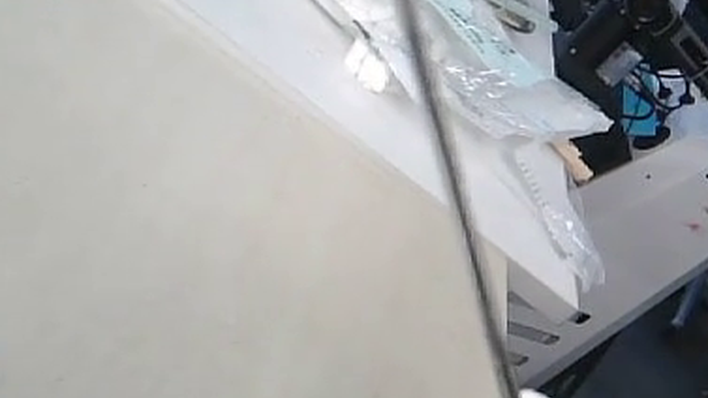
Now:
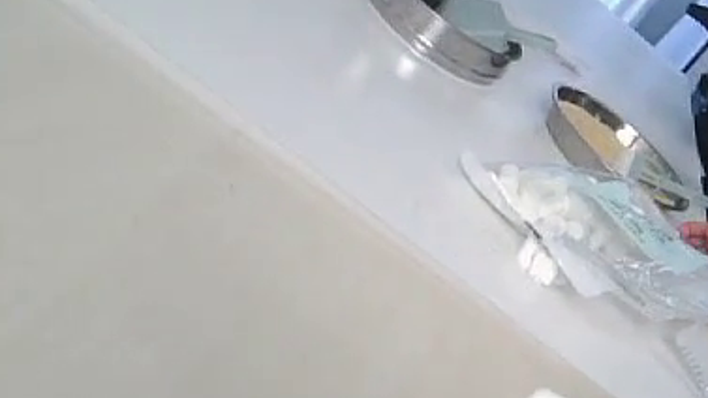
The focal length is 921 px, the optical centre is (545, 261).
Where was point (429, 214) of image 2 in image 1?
[243, 5]
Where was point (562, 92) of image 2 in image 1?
out of view
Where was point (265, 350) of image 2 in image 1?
[39, 128]
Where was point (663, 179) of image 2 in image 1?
out of view
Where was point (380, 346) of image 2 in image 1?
[183, 137]
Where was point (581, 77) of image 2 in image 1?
out of view
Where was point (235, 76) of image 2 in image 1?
out of view
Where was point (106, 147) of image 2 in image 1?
out of view
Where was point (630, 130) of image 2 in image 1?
out of view
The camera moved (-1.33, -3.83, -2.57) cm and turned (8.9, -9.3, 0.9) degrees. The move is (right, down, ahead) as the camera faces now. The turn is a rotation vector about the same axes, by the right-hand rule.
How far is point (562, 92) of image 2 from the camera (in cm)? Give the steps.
Same point in image 1: out of view, so can't triangulate
Estimated depth ≈ 119.4 cm
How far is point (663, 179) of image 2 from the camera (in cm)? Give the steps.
Same point in image 1: out of view, so can't triangulate
Estimated depth ≈ 120.8 cm
